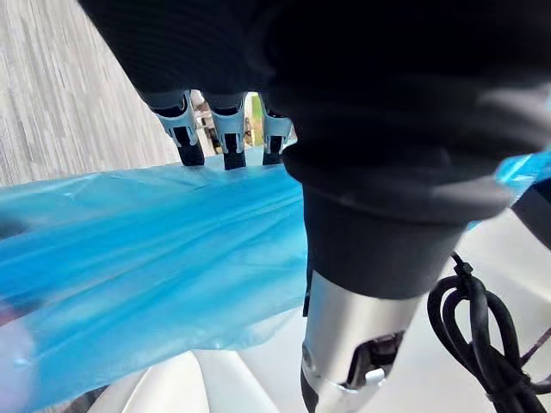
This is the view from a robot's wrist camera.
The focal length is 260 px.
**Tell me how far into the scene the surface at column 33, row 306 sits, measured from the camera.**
Roughly 8.6 centimetres from the viewpoint.

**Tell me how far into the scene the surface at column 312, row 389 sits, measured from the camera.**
Roughly 6.9 centimetres from the viewpoint.

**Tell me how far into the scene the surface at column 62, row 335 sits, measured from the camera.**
Roughly 8.9 centimetres from the viewpoint.

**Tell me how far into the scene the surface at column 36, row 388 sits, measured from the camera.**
Roughly 8.7 centimetres from the viewpoint.

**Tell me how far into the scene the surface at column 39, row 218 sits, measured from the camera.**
Roughly 9.0 centimetres from the viewpoint.

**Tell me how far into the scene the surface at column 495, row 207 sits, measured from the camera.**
Roughly 6.2 centimetres from the viewpoint.

